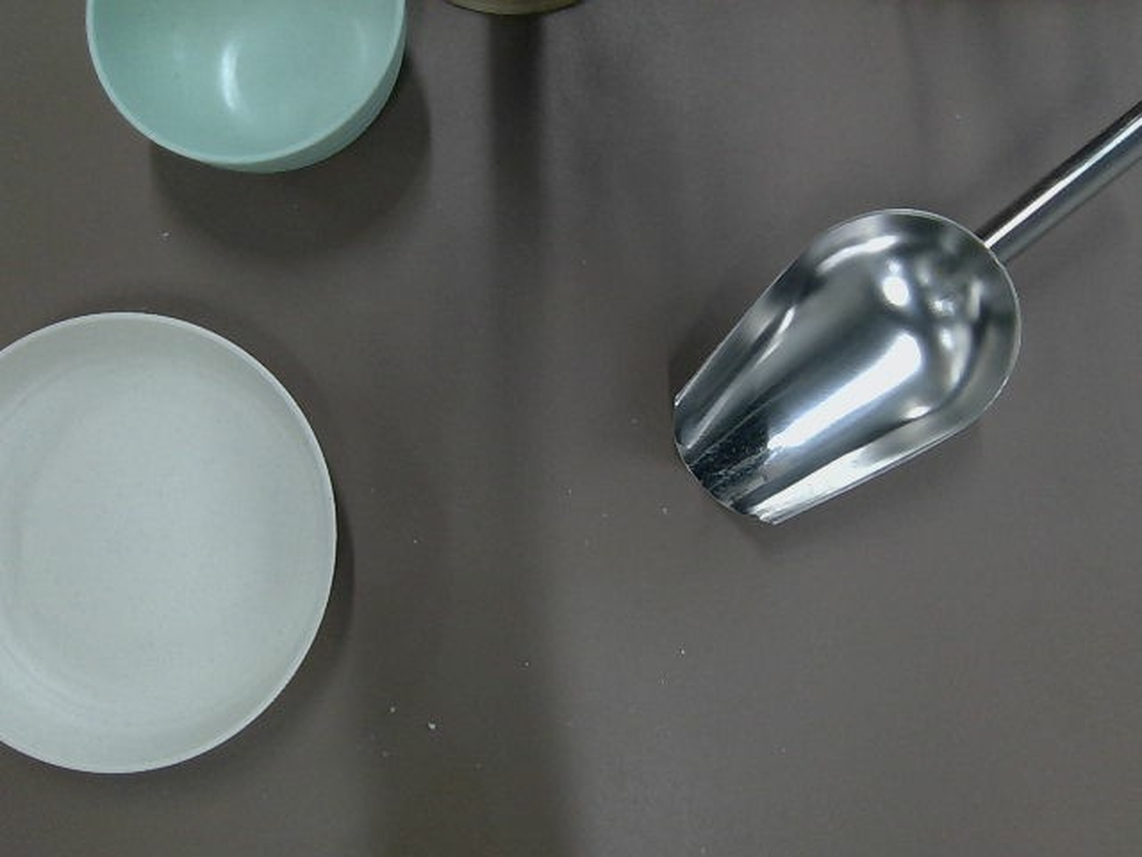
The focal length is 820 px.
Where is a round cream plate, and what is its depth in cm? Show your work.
Location: (168, 531)
Opposite edges: (167, 318), (167, 763)
Span in the image = 763 − 318 = 445 px
Real span ≈ 19.7 cm
Distance = focal length × real span / span in the image = 820 × 19.7 / 445 = 36.3 cm
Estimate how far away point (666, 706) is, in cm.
36.8
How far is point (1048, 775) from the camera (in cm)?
35.8
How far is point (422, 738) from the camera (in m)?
0.373
